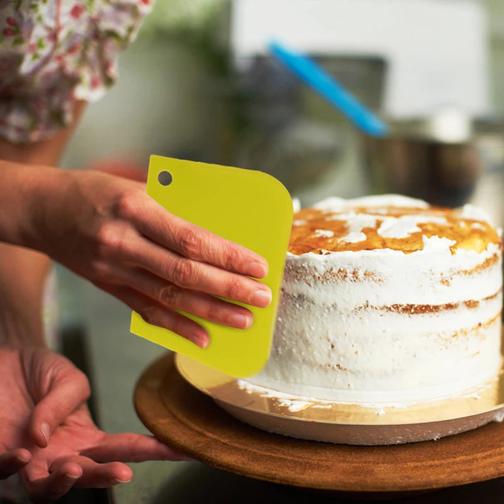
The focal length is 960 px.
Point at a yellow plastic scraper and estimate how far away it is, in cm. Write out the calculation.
Position in the image: (239, 223)
Edge pixels: (218, 165), (235, 375)
Size in pixels = √((235 - 218)² + (375 - 165)²) = 211 px
Actual size ≈ 12.7 cm
Depth = focal length × actual size / size in pixels = 960 × 12.7 / 211 = 57.8 cm
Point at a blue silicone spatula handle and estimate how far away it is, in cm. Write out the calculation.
Position in the image: (330, 89)
Edge pixels: (269, 43), (384, 135)
Size in pixels = √((384 - 269)² + (135 - 43)²) = 147 px
Actual size ≈ 16.5 cm
Depth = focal length × actual size / size in pixels = 960 × 16.5 / 147 = 107.8 cm
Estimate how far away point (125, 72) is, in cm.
135.4
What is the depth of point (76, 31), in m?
0.792
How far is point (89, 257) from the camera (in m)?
0.587
